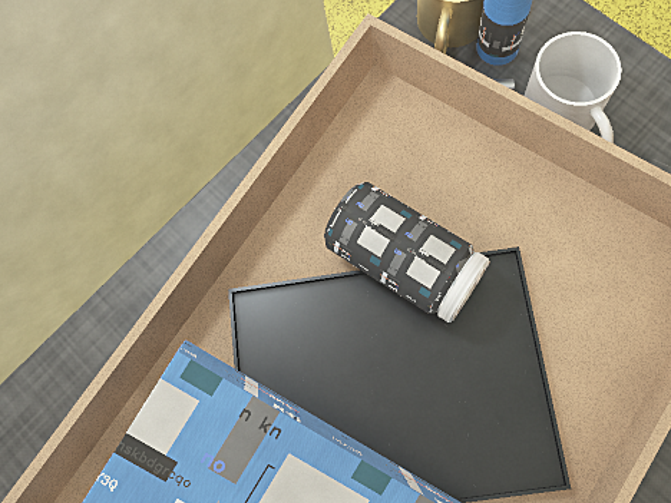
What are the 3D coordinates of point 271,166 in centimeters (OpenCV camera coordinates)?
(-5.9, -7.8, 62.6)

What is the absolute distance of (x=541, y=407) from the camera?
60.1 centimetres

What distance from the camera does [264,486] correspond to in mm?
478

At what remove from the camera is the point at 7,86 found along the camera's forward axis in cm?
83.8

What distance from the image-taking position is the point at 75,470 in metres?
0.628

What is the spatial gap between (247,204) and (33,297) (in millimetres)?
747

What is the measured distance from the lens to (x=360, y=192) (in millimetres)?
598

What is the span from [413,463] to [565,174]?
1.005ft

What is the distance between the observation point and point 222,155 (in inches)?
53.87

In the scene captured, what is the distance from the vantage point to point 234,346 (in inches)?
24.99

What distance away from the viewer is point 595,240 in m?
0.637

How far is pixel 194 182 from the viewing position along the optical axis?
53.44 inches

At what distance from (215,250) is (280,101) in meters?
0.828

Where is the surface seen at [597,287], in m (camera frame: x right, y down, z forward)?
(0.239, 0.033, 0.626)

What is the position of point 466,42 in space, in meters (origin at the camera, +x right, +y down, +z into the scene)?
(0.136, -0.218, 0.702)
